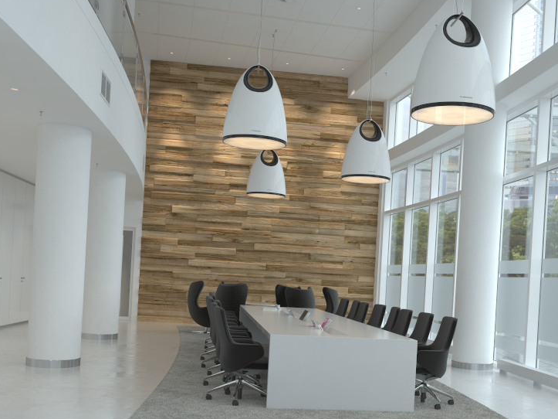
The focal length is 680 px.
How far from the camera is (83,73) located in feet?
25.3

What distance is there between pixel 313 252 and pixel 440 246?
4338mm

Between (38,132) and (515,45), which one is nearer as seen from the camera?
(38,132)

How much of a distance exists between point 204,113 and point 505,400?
487 inches

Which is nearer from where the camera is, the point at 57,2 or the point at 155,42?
the point at 57,2

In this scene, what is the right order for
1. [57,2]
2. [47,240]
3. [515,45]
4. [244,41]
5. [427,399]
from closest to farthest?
[57,2]
[427,399]
[47,240]
[515,45]
[244,41]

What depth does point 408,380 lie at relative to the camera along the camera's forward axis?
6.73m

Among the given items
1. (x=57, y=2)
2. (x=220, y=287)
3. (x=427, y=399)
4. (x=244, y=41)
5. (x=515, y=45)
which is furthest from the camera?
(x=244, y=41)

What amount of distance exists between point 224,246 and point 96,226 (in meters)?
5.66

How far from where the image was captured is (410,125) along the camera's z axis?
1669 centimetres

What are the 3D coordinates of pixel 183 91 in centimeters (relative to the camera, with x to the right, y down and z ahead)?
(-245, -300, 1827)

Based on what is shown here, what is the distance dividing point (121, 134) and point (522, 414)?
22.1 feet

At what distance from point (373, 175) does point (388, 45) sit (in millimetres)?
4953

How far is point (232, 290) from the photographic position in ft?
44.7

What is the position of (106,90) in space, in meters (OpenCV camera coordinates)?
(-2.16, -1.48, 8.99)

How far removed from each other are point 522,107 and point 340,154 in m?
7.74

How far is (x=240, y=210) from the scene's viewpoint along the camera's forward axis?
18050mm

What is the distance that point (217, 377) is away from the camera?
8.43m

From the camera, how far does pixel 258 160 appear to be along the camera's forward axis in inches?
595

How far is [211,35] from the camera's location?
53.1ft

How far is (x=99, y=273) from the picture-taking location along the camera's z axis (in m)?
12.6

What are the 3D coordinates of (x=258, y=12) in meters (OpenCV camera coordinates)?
(-0.39, -3.99, 14.61)

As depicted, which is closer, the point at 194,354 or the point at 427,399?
the point at 427,399
